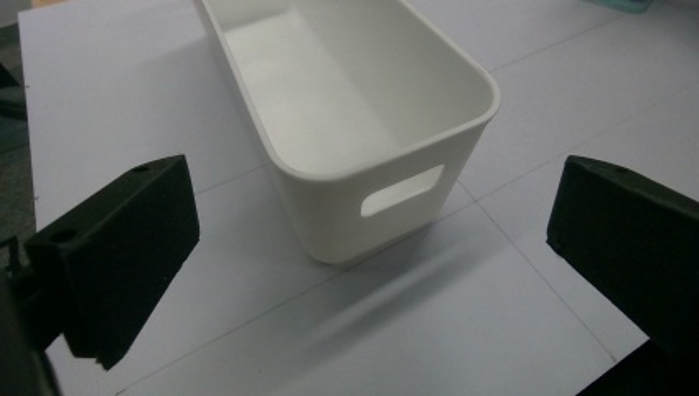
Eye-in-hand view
In terms of distance to the camera, which is greater: the spot at (409, 175) or the spot at (347, 380)?
The spot at (347, 380), I'd say.
In terms of distance to the camera, which is greater: the spot at (168, 365) or the spot at (17, 101)?
The spot at (17, 101), I'd say.
In terms of distance to the camera, which is greater: the spot at (261, 94) or the spot at (61, 352)?
The spot at (261, 94), I'd say.
Quick one: depth of the spot at (292, 86)?
It's 28.2 cm away.
Could you tell me how far apart the spot at (168, 365) and the spot at (409, 175) really are?
approx 15.1 cm
